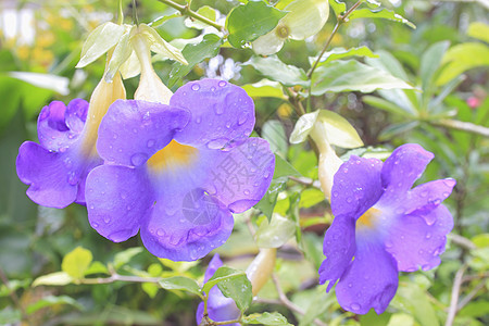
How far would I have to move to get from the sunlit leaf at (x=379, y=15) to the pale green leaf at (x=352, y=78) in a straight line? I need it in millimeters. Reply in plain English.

The 3D distance between the sunlit leaf at (x=379, y=15) and the pale green leaf at (x=352, y=78) comes to 29 millimeters.

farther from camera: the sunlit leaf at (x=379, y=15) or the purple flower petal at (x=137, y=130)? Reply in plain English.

Of the sunlit leaf at (x=379, y=15) and the purple flower petal at (x=137, y=130), the one sitting further away is the sunlit leaf.

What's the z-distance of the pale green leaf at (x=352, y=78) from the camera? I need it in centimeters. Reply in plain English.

The depth of the pale green leaf at (x=352, y=78) is 24.3 centimeters.

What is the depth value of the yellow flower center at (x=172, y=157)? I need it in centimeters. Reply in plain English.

The z-distance from the camera to the yellow flower center at (x=172, y=157) is 20.0 centimeters.

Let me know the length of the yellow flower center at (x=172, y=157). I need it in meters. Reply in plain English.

Physically, the yellow flower center at (x=172, y=157) is about 0.015 meters in length.

